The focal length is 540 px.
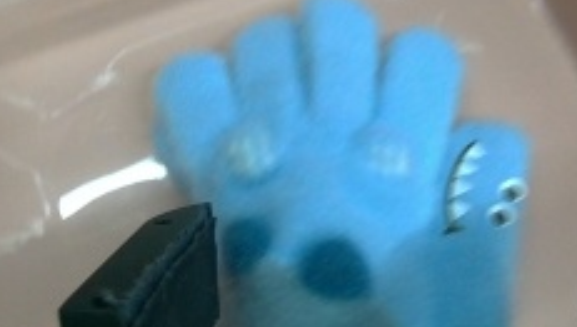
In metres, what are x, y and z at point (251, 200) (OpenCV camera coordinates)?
(-0.007, 0.008, 0.112)

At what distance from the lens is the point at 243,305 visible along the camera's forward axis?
0.099 m

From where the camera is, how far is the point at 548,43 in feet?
0.515

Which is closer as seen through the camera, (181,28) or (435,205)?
(435,205)

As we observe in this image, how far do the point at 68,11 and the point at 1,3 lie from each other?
1.6 cm

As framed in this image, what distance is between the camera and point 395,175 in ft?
0.423

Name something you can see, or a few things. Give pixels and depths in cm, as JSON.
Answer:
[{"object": "small blue glove", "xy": [353, 215], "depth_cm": 11.2}]

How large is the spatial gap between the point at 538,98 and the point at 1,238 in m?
0.151

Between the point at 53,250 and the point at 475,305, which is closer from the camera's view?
the point at 475,305

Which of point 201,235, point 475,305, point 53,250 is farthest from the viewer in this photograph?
point 53,250

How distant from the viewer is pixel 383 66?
0.139 meters

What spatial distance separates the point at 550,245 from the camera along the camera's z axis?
14.0 cm

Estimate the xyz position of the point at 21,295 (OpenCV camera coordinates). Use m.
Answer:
(-0.066, 0.034, 0.143)

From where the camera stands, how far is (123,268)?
0.075m

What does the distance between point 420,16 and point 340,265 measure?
0.092 metres

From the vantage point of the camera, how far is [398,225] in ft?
0.410

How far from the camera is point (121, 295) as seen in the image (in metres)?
0.069
